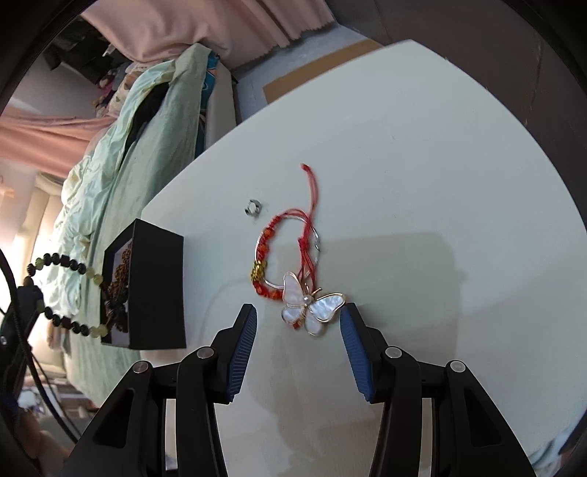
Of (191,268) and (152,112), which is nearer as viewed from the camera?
(191,268)

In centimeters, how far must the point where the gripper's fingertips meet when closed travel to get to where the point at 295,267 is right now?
3.1

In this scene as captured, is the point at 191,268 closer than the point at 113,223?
Yes

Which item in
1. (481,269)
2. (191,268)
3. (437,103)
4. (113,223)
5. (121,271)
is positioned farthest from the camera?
(113,223)

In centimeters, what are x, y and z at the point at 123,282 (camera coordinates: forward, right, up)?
(14.7, -14.4, -2.5)

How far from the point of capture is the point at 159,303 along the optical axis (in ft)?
0.559

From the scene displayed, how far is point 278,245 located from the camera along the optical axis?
156 mm

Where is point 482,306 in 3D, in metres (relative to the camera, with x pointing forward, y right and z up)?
(0.085, 0.096, -0.028)

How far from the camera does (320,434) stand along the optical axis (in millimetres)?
107

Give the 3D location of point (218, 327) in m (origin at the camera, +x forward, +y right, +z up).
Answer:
(0.165, -0.062, -0.060)

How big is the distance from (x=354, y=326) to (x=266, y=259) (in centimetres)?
8.2

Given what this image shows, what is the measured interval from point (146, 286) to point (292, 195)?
145 millimetres

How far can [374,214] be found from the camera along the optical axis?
0.127 meters

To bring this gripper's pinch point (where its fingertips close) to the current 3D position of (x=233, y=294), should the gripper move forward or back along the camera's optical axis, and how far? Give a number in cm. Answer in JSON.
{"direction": "forward", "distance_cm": 3.6}

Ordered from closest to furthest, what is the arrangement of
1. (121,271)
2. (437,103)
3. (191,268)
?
(437,103), (121,271), (191,268)

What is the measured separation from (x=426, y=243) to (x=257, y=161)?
0.153 metres

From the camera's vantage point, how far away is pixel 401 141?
0.418 feet

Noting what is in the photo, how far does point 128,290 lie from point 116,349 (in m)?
0.249

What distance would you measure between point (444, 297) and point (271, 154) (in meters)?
0.169

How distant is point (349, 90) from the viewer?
0.159m

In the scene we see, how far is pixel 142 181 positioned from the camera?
36.2 cm

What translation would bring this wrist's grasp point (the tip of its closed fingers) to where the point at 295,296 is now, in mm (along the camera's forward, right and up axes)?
(11, -2, 9)

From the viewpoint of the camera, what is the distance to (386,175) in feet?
0.421

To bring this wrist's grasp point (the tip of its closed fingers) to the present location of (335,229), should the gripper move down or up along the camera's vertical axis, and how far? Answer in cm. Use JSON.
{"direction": "up", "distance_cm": 5.0}

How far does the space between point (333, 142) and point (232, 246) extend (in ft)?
0.372

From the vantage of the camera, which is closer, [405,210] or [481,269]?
[481,269]

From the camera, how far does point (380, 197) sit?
128mm
